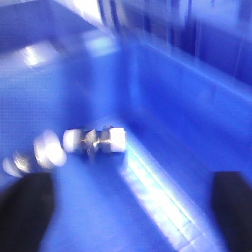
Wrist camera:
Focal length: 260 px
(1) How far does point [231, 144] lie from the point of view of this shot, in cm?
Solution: 34.3 centimetres from the camera.
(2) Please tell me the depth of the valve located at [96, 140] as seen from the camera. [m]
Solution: Estimated at 0.442 metres.
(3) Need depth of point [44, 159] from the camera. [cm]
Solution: Somewhere near 43.4 centimetres.
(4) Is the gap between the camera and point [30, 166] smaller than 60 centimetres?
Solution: Yep
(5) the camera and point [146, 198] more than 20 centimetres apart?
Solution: Yep
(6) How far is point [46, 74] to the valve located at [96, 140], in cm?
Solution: About 13.5 centimetres, straight-line.
